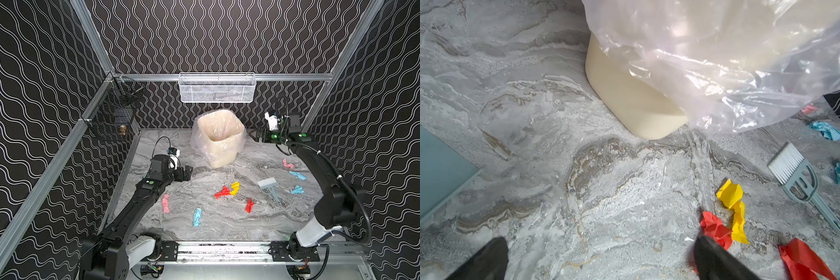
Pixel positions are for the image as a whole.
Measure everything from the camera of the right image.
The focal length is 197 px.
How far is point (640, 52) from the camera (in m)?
0.148
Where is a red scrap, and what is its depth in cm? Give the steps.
Location: (717, 229)
Edge pixels: (702, 219), (732, 241)
Size in pixels = √((732 - 702)² + (241 - 219)²) = 37 px
True size ≈ 5.2 cm
Depth = focal length × true size / size in pixels = 197 × 5.2 / 37 = 27.7 cm
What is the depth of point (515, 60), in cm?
30.9
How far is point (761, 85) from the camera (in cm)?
14.2
